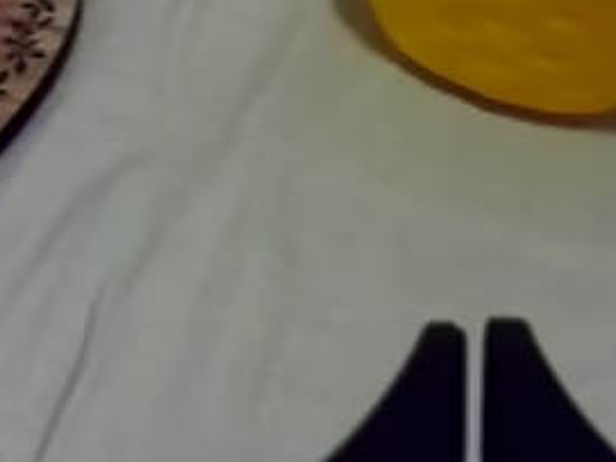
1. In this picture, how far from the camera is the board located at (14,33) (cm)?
37.9
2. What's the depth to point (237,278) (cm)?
31.7
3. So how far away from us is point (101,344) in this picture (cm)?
29.7
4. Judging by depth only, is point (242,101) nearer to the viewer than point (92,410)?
no
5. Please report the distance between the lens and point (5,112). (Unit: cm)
34.7
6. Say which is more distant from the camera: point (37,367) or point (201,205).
point (201,205)
